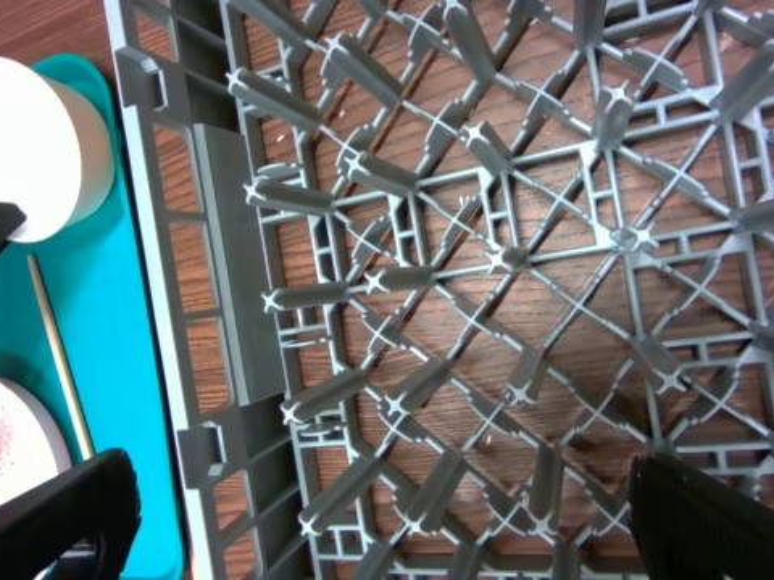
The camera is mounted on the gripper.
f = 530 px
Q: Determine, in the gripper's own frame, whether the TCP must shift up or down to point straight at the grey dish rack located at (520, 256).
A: Down
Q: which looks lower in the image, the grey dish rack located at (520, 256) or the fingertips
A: The fingertips
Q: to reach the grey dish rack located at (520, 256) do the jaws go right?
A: Yes
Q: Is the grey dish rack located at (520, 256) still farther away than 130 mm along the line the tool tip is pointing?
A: Yes
